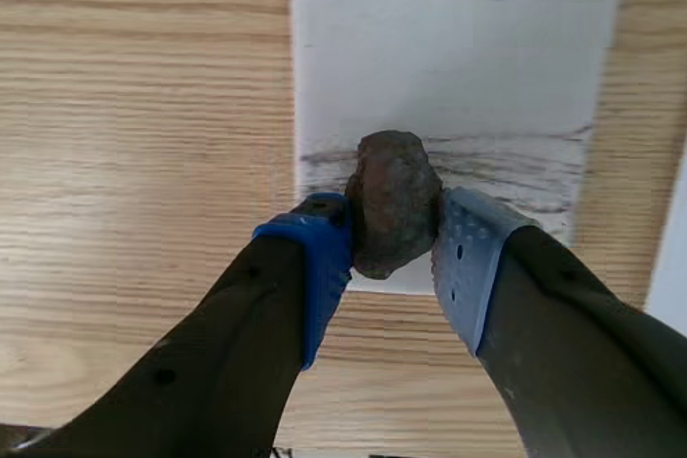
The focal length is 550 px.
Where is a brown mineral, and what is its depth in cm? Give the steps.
Position in the image: (391, 203)
Edge pixels: (351, 208), (441, 199)
Apparent size = √((441 − 351)² + (208 − 199)²) = 90 px
True size ≈ 2.1 cm
Depth = focal length × true size ÷ apparent size = 550 × 2.1 ÷ 90 = 12.8 cm
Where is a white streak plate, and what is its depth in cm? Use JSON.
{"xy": [455, 36], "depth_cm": 10.2}
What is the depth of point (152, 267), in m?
0.143
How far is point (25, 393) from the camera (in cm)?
16.5
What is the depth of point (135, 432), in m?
0.067
